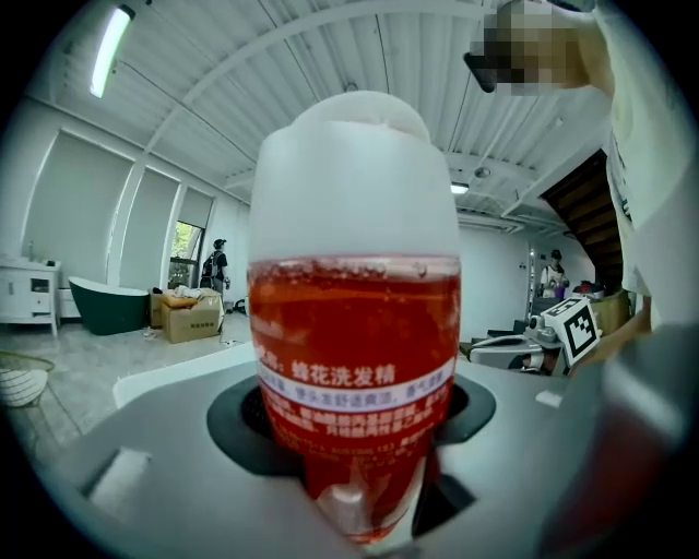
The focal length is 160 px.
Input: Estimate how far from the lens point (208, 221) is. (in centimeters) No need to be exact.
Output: 270
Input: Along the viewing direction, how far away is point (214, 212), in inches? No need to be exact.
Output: 108
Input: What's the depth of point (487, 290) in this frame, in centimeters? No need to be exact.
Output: 283
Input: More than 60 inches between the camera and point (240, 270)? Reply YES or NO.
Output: YES
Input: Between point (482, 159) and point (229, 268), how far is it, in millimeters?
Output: 4923
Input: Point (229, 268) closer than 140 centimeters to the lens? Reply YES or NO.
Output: NO
